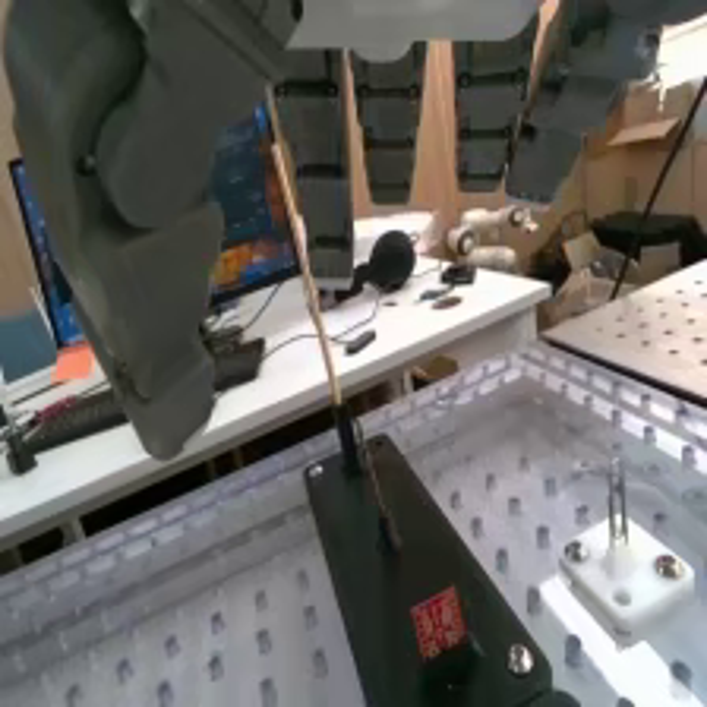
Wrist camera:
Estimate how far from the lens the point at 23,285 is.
233.0 cm
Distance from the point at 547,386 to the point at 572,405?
3.3 cm
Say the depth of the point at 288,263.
94.2 cm
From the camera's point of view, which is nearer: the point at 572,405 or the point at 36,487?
the point at 572,405
